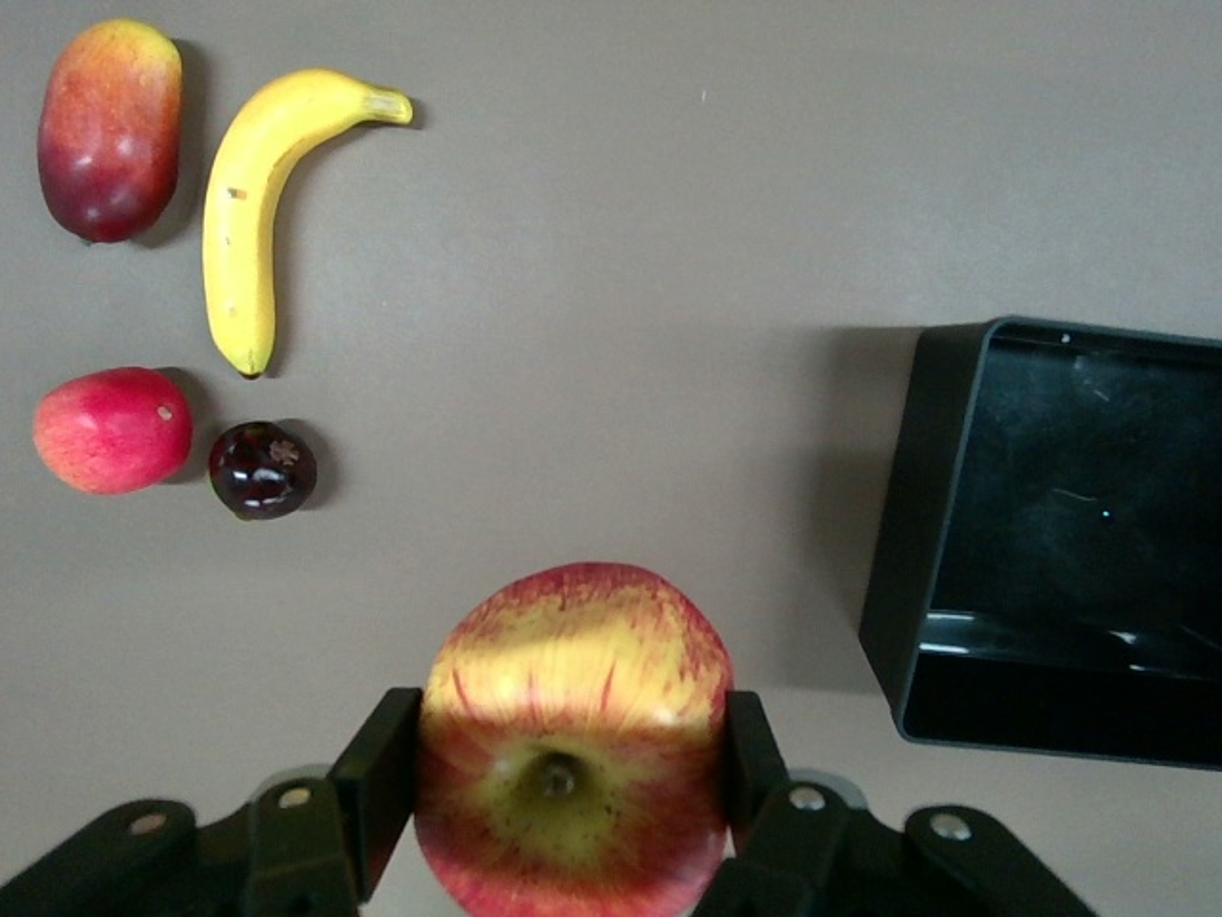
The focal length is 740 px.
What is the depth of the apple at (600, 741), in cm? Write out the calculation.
True span ≈ 5.8 cm
Endpoints: (418, 734), (723, 746)
Span in pixels = sqrt((723 - 418)^2 + (746 - 734)^2) = 305 px
Depth = focal length * true span / span in pixels = 740 * 5.8 / 305 = 14.1 cm
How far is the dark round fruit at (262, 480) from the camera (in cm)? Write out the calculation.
True span ≈ 5.9 cm
Endpoints: (262, 421), (262, 518)
Span in pixels = 518 - 421 = 97 px
Depth = focal length * true span / span in pixels = 740 * 5.9 / 97 = 45.0 cm
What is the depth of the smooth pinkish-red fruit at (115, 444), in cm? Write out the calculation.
True span ≈ 6.9 cm
Endpoints: (98, 373), (127, 490)
Span in pixels = sqrt((127 - 98)^2 + (490 - 373)^2) = 121 px
Depth = focal length * true span / span in pixels = 740 * 6.9 / 121 = 42.2 cm
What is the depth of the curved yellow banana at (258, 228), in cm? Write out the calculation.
True span ≈ 15.8 cm
Endpoints: (208, 315), (346, 77)
Span in pixels = sqrt((346 - 208)^2 + (315 - 77)^2) = 275 px
Depth = focal length * true span / span in pixels = 740 * 15.8 / 275 = 42.5 cm
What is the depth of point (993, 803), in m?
0.543
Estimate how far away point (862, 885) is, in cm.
10.3
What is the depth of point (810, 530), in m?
0.497
